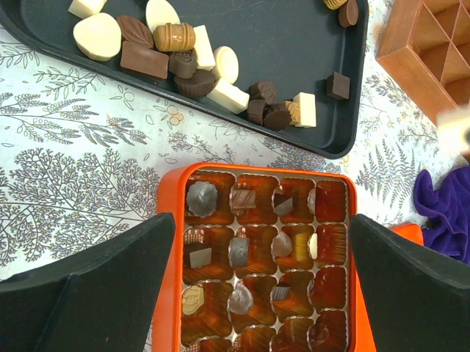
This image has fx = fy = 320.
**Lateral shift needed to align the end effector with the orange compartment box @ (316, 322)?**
Close to 1.9 inches right.

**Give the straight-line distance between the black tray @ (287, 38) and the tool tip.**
Distance is 10.8 inches.

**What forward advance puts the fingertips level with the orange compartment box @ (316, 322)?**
Roughly 0.3 inches ahead of the tips.

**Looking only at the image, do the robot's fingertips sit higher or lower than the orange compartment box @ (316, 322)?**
In the image, the robot's fingertips appear higher than the orange compartment box @ (316, 322).

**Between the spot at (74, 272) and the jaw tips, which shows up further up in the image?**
The jaw tips are further up in the image.

